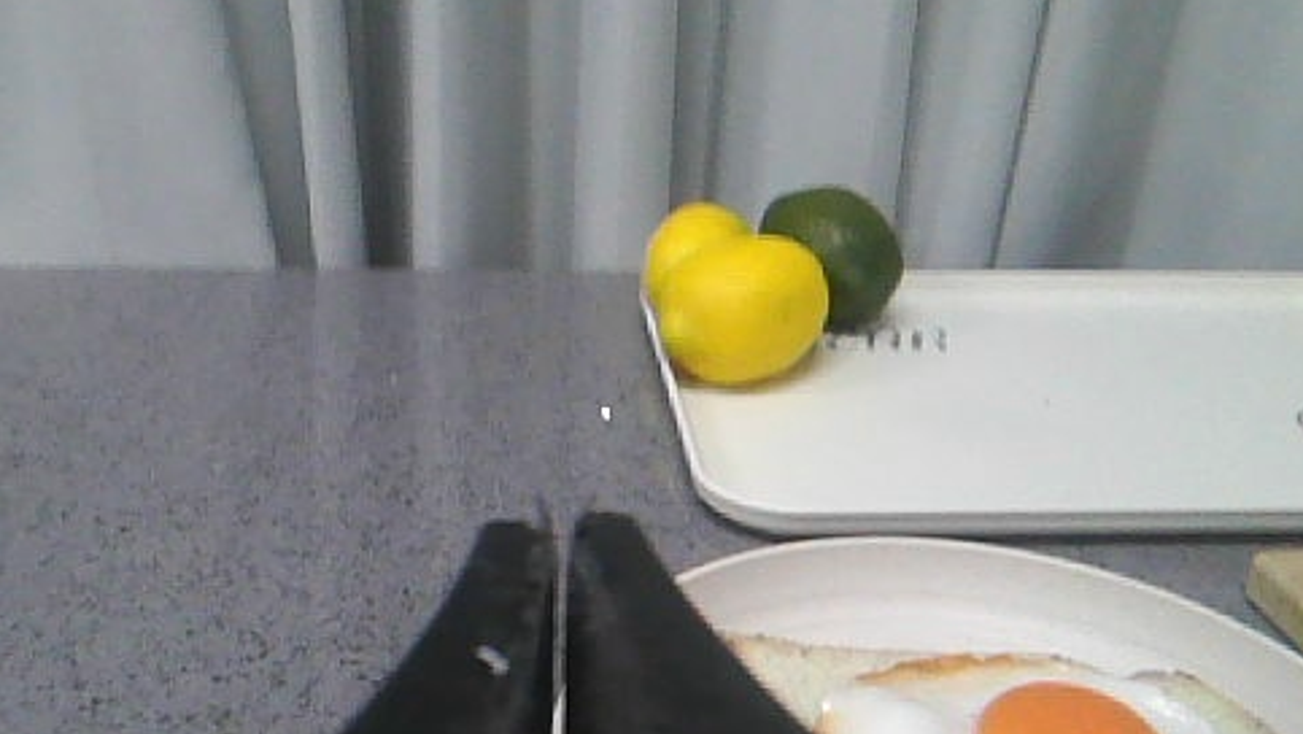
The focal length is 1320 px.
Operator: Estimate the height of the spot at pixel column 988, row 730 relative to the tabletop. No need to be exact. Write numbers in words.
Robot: three centimetres
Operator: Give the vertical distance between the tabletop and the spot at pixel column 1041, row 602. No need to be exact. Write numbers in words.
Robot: two centimetres
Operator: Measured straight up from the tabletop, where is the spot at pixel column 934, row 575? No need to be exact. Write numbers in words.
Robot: two centimetres
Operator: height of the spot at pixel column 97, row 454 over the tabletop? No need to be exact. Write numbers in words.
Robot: zero centimetres
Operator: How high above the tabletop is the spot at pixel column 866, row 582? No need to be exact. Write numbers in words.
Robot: two centimetres
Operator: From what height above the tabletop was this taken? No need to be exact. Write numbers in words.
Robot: twenty-two centimetres
